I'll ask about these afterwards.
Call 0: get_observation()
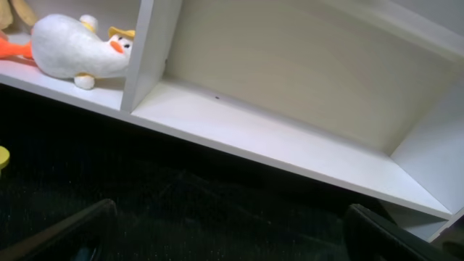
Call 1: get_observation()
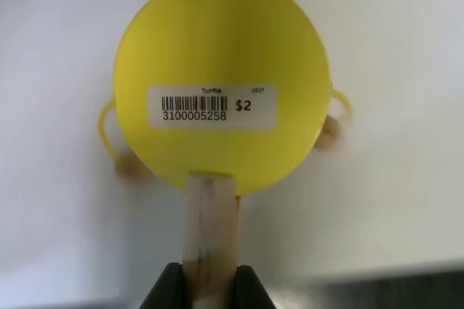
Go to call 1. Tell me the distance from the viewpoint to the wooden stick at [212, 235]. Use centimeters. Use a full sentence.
The wooden stick at [212, 235] is at a depth of 8.6 centimeters.
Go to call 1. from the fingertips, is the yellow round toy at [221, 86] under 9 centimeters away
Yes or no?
yes
